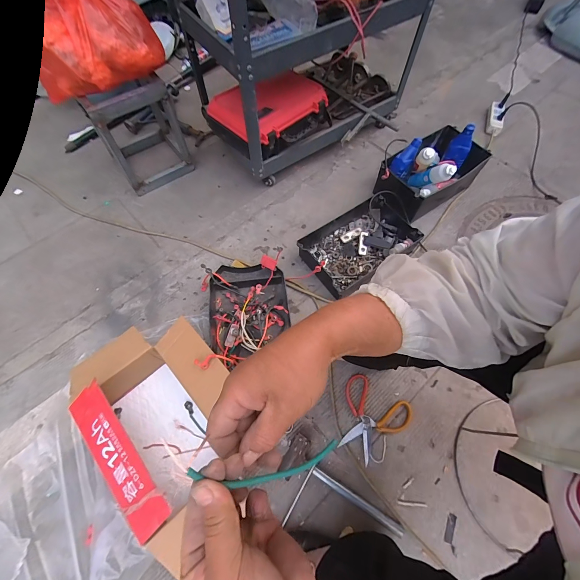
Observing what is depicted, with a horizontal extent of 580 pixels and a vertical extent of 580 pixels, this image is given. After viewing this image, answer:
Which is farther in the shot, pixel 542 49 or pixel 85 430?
pixel 542 49

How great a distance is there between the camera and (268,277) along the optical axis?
2.849ft

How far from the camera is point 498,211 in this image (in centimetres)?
99.6

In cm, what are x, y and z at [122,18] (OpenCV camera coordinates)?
(-42.7, -69.1, 73.0)

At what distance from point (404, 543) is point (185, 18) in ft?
4.701

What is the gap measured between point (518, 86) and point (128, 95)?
147.7cm

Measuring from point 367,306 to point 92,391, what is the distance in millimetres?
635

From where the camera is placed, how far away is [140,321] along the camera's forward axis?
33.82 inches

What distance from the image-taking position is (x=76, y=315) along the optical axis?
87.6 centimetres

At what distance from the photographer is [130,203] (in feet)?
3.469

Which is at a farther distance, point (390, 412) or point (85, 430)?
point (390, 412)

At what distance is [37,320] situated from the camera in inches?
34.39

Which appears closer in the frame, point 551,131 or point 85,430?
point 85,430

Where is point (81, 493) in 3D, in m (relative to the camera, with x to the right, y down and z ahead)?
(-0.484, 0.473, 0.666)

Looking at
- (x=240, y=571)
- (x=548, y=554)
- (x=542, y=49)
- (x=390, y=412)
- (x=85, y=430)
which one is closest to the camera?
(x=240, y=571)

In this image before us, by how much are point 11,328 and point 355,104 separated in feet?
4.356

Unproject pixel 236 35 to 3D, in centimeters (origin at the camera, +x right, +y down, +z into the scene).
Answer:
(-12.1, -57.0, 64.3)

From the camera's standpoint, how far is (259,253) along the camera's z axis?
0.948m

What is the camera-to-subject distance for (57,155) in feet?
3.827

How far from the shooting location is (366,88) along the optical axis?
109.2cm

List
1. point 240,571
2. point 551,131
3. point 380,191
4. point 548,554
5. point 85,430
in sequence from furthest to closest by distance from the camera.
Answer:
point 551,131, point 380,191, point 85,430, point 548,554, point 240,571

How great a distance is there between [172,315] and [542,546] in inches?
34.64

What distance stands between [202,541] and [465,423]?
75.1 centimetres
